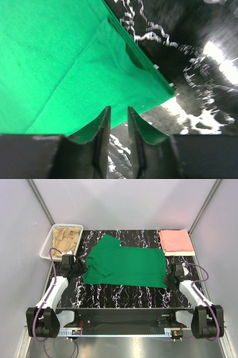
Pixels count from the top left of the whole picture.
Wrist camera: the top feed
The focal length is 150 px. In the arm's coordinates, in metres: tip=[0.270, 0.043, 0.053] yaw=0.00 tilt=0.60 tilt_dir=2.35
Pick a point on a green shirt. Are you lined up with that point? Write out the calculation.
Green shirt: at (56, 56)
Spot straight below the gripper: (133, 93)
Error right in the image: about -0.118 m
Error up in the image: about 0.038 m
Image right, in the arm's axes = (cos(yaw), sin(yaw)) = (cos(0.00), sin(0.00)) = (1.000, 0.000)
Image up, in the arm's axes = (-sin(yaw), cos(yaw)) = (0.000, 1.000)
Move = error right * image right + error up * image up = -0.118 * (1.000, 0.000) + 0.038 * (0.000, 1.000) = (-0.118, 0.038) m
Goal = tip + move = (0.270, 0.043) + (-0.118, 0.038) = (0.152, 0.081) m
Distance to move = sqrt((-0.118)^2 + 0.038^2) = 0.124 m
Lined up (within 0.02 m)? 0.124 >= 0.02, so no
